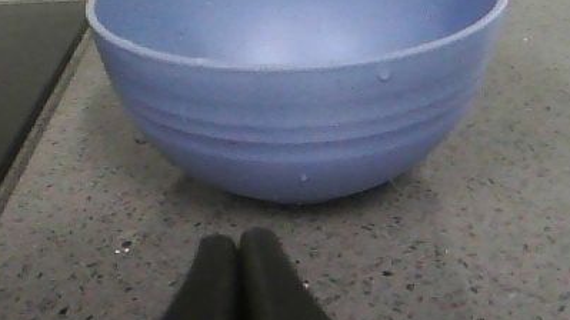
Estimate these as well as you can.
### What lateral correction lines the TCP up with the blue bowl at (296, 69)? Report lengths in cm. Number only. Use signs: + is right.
+1.5

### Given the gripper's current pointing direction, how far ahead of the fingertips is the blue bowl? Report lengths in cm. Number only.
8.2

